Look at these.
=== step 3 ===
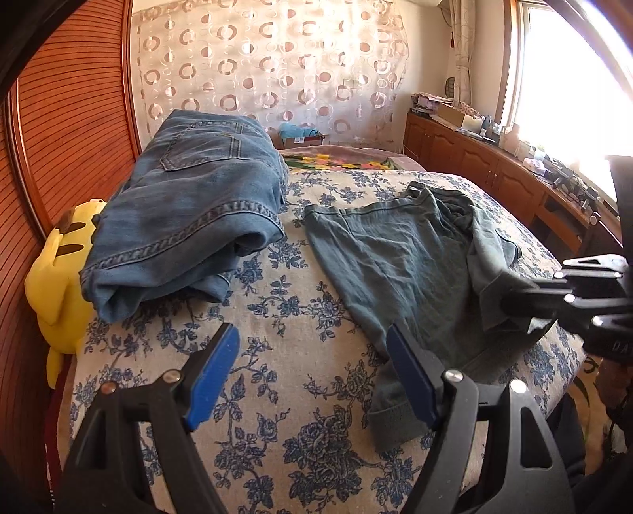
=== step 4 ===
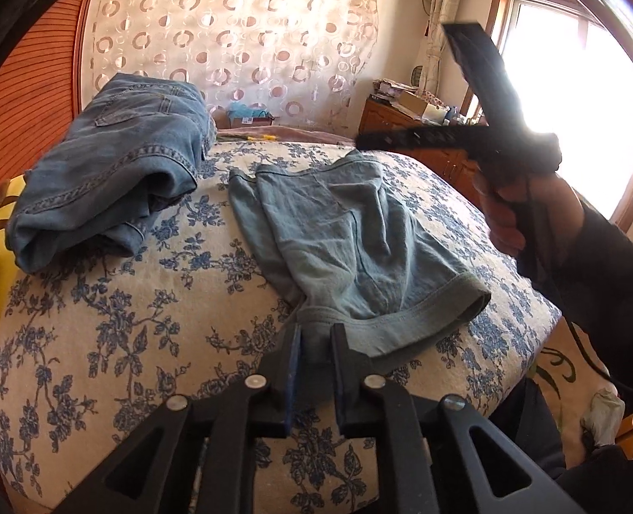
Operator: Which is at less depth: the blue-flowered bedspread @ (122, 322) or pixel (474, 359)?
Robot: the blue-flowered bedspread @ (122, 322)
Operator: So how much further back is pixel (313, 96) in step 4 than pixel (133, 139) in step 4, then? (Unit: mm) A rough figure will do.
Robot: ~1708 mm
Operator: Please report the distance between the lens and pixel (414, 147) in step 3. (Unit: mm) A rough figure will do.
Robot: ~1930 mm
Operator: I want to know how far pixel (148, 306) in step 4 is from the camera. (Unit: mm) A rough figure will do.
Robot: ~154 mm
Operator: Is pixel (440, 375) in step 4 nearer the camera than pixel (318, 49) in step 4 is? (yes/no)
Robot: yes
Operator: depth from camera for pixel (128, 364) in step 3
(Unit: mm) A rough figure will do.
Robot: ~148 mm
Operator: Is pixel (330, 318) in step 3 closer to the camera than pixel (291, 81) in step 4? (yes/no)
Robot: yes
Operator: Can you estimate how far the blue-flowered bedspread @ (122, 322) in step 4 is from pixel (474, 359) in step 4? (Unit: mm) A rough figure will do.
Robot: ~275 mm
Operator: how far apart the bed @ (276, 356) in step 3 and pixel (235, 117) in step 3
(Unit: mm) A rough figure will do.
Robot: ~315 mm
